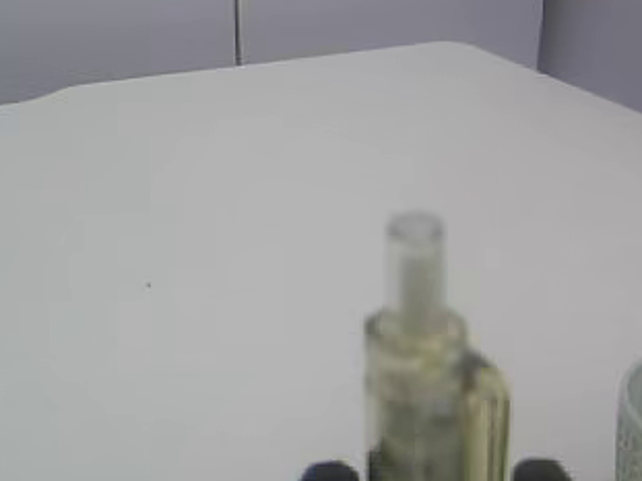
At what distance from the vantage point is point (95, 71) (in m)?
0.951

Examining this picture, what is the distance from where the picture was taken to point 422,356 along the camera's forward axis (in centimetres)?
10.0

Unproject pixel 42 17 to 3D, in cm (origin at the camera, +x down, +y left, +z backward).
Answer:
(-19.2, 23.8, -91.2)

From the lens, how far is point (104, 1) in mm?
931

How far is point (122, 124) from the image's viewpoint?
2.580 feet

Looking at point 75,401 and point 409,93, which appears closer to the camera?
point 75,401

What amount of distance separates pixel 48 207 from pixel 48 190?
0.086ft

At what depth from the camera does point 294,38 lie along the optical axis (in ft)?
3.385

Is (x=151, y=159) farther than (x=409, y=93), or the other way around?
(x=409, y=93)

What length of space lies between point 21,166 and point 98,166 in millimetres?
49

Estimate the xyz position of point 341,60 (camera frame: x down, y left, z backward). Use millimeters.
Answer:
(-168, -20, -958)

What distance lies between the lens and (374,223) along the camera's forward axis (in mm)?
633

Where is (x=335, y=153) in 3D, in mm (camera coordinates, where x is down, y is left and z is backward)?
(-63, -11, -742)

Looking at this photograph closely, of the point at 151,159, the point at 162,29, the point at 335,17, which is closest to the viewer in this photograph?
the point at 151,159

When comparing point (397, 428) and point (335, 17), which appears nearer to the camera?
point (397, 428)

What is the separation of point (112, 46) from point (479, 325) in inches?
21.75

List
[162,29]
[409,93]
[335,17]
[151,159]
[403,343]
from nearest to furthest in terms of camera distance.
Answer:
[403,343]
[151,159]
[409,93]
[162,29]
[335,17]

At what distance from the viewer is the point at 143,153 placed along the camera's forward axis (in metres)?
0.730

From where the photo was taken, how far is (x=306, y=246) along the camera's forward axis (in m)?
0.601

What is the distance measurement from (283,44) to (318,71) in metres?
0.116

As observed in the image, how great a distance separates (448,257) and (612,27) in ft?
2.129

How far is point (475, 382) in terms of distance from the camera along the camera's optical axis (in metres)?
0.103

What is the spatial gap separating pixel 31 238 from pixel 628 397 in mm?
397
